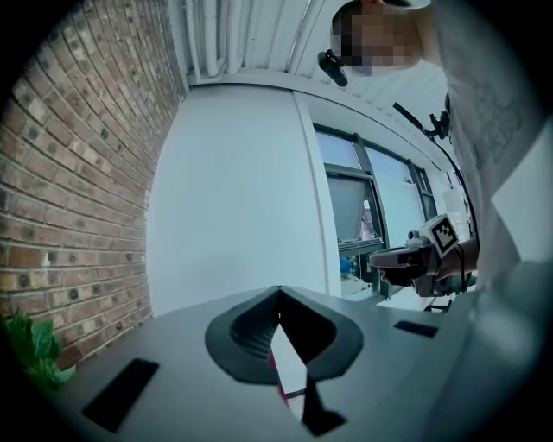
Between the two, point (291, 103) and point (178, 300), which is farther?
point (291, 103)

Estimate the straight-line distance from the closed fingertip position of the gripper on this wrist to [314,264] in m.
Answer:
0.70

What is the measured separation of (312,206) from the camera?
81.8 cm

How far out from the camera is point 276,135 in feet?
2.89

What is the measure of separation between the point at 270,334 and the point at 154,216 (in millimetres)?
875

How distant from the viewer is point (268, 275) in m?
0.68

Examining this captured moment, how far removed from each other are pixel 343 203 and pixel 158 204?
164.5 cm

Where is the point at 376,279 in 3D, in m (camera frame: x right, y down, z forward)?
(1.218, 0.719, 1.293)

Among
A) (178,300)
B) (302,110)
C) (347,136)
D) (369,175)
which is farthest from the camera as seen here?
(347,136)

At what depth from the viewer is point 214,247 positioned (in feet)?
2.12

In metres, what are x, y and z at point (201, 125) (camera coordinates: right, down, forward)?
(-0.556, -0.710, 0.771)

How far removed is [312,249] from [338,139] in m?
1.70

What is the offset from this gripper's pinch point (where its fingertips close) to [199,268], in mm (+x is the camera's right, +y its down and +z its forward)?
(-411, 195, 495)

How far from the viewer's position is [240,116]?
85.6cm

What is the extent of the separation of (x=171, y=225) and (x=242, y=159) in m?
0.58

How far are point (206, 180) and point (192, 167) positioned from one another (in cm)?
14.4

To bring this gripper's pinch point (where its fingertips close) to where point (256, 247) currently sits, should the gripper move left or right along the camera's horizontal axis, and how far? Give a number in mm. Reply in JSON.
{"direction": "left", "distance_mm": 117}

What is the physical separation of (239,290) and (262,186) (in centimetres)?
60.5

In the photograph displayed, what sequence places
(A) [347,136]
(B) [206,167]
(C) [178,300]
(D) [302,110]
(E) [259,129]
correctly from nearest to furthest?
1. (C) [178,300]
2. (B) [206,167]
3. (E) [259,129]
4. (D) [302,110]
5. (A) [347,136]

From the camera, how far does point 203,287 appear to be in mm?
589

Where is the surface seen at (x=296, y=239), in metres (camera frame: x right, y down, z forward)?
(0.118, 0.111, 0.751)

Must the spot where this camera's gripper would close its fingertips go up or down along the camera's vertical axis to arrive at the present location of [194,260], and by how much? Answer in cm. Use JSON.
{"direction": "down", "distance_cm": 15.6}

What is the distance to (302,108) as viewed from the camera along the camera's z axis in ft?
3.35

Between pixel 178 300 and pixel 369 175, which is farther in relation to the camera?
pixel 369 175

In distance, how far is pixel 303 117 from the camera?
98.5cm

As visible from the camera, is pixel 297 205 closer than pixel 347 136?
Yes

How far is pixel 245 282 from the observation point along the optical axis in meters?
0.64
